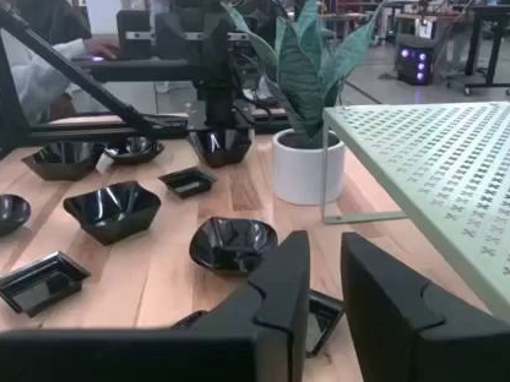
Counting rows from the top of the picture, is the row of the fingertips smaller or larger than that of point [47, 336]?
Smaller.
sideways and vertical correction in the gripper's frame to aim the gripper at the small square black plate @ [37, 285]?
Left 0.235 m / down 0.155 m.
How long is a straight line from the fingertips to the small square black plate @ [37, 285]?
Approx. 0.347 m.
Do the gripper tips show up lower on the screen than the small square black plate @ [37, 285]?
No.
